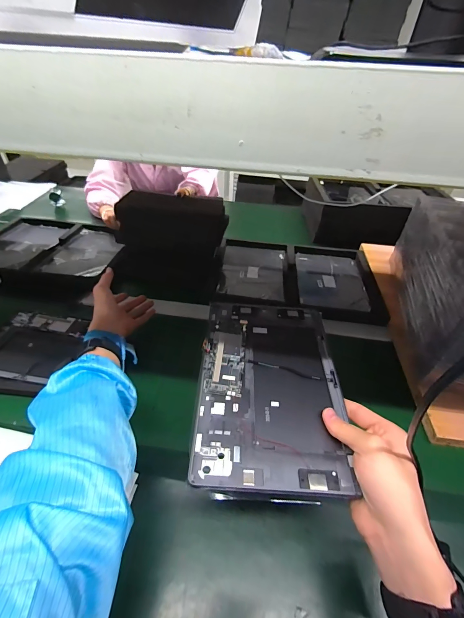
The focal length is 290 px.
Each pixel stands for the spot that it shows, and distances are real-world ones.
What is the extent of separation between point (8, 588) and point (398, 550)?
28.1 cm

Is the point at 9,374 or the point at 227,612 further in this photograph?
the point at 9,374

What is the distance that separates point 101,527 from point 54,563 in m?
0.036

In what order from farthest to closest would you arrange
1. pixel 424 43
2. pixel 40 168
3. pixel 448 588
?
pixel 40 168 → pixel 424 43 → pixel 448 588

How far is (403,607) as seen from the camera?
0.749ft

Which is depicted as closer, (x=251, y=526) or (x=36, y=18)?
(x=36, y=18)

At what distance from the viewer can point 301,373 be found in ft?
1.205

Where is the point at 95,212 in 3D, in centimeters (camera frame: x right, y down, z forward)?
(-47.7, -34.0, 102.1)

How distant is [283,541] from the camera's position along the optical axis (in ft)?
1.199

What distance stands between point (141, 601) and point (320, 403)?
0.980ft

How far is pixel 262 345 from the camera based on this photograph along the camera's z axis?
40.0 centimetres

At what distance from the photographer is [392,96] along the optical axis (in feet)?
0.460

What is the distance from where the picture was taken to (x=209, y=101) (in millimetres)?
150

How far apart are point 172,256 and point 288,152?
2.797 feet

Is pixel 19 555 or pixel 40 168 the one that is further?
pixel 40 168

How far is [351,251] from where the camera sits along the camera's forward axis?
2.888 feet

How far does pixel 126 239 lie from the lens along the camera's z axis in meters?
0.901

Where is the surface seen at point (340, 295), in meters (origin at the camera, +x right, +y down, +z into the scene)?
(0.274, -0.033, 0.733)

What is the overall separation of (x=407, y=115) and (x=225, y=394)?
0.955 ft

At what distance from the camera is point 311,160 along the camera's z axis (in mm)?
163

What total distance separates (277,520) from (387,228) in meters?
0.809

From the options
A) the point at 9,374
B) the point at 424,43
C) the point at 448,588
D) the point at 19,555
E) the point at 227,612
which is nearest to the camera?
the point at 19,555

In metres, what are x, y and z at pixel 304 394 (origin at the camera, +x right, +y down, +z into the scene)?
(0.086, 0.102, 0.349)
